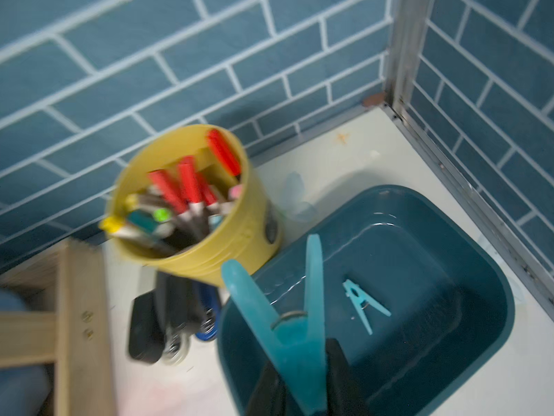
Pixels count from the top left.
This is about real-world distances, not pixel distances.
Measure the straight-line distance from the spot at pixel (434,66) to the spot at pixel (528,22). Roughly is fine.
about 125mm

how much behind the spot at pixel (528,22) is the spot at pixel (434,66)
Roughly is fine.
about 121mm

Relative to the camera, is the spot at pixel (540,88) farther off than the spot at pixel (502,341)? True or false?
true

